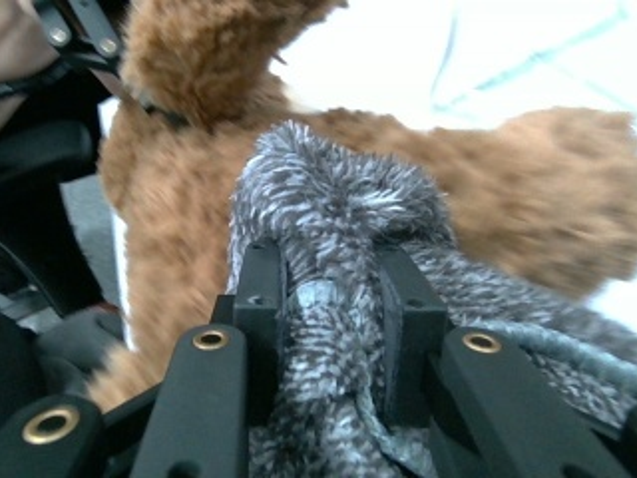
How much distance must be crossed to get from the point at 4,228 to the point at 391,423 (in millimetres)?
534

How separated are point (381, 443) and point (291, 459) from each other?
15 mm

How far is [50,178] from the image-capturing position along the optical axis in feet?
1.41

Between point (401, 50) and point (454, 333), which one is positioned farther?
point (401, 50)

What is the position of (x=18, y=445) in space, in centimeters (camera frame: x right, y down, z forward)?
(-3.4, 2.4, 4.6)

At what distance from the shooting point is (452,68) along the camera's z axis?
418 mm

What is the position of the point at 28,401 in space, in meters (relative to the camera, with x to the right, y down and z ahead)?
(-0.212, 0.119, 0.297)

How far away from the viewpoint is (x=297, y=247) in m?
0.09

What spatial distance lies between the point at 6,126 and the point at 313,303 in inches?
20.34

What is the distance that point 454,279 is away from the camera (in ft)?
0.32

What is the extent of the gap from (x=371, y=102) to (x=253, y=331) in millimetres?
374

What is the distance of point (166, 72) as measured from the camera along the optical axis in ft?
0.55

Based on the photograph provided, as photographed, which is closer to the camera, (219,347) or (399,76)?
(219,347)

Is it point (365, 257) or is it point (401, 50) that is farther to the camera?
point (401, 50)

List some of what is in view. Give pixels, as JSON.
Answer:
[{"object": "brown toy", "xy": [544, 188]}]

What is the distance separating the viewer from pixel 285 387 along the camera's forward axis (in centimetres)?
7.6

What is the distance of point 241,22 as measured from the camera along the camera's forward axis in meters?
0.16

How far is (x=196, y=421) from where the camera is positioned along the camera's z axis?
51 mm
